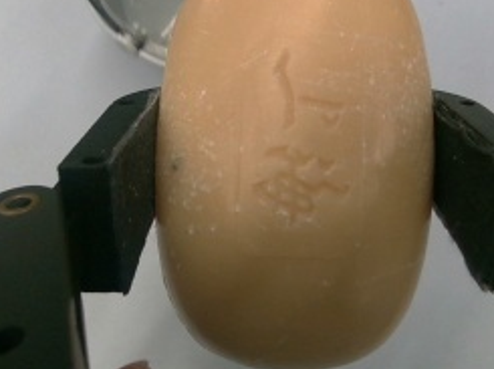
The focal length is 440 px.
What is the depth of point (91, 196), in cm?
7.0
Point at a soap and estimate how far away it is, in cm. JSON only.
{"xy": [295, 176], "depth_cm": 7.5}
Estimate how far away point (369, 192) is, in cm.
7.6
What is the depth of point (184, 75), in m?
0.082
